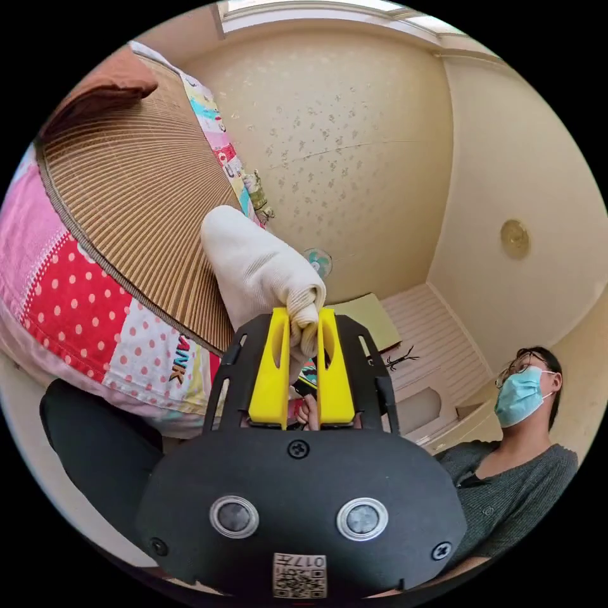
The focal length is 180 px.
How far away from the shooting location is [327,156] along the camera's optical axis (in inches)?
46.43

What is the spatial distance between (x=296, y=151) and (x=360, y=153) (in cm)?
57.5

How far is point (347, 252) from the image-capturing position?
2022 millimetres

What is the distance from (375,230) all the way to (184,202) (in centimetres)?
200.1

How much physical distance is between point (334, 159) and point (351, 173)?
21.2 centimetres

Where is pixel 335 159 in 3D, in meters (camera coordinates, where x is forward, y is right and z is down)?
(1.212, 0.264, -1.310)

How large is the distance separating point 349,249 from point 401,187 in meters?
0.924

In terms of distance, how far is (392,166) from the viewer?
1275 mm

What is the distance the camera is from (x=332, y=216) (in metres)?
1.651

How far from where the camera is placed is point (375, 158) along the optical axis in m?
1.213

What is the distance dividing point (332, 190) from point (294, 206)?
388mm

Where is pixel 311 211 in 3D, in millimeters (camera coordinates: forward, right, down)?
(1572, 55, -945)

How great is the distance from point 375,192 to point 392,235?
0.637 meters

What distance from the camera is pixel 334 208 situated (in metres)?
1.578

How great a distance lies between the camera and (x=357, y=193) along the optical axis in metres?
1.488

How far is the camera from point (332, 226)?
1736 millimetres

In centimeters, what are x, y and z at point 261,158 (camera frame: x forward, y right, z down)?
(110.7, -35.4, -122.1)

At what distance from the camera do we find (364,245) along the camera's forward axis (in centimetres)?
198.1
